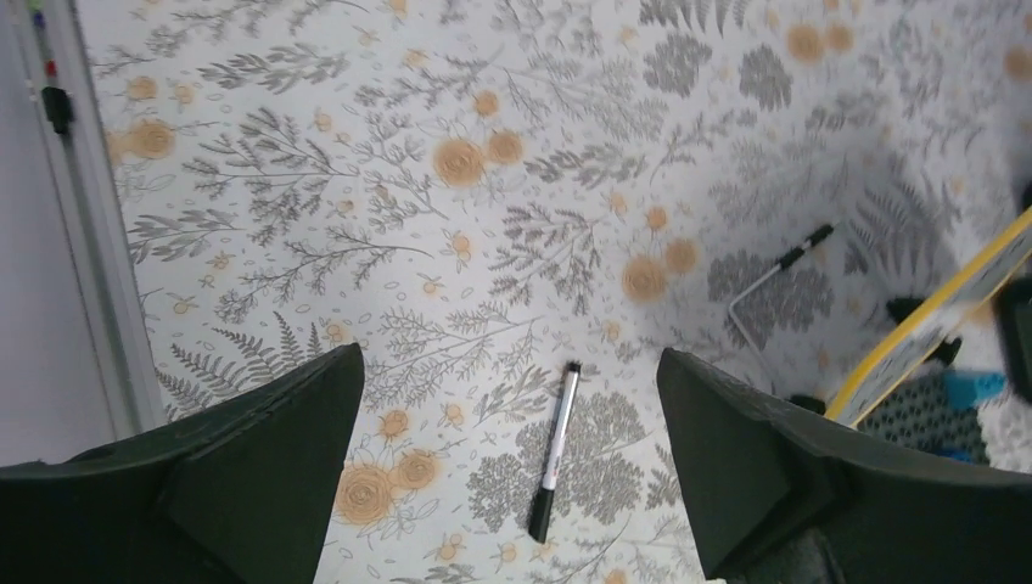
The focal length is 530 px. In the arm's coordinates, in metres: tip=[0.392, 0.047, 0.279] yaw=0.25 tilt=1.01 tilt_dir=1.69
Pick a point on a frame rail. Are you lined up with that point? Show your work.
Frame rail: pixel (85, 219)
Where the gripper would land if lowered vertically: (446, 361)
Offset right in the picture ≈ -0.256 m
Offset up in the picture ≈ 0.100 m
Picture right, in the arm's axes = (cos(yaw), sin(yaw)) = (cos(0.25), sin(0.25)) = (0.969, 0.247)
Picture up, in the arm's axes = (-sin(yaw), cos(yaw)) = (-0.247, 0.969)
Move = offset right · picture right + offset up · picture up = -0.256 · (0.969, 0.247) + 0.100 · (-0.247, 0.969) = (-0.273, 0.034) m
Goal = tip + move = (0.392, 0.047) + (-0.273, 0.034) = (0.119, 0.081) m
Distance to move = √((-0.273)² + 0.034²) = 0.275 m
Lined up (within 0.02 m)? 0.275 ≥ 0.02, so no
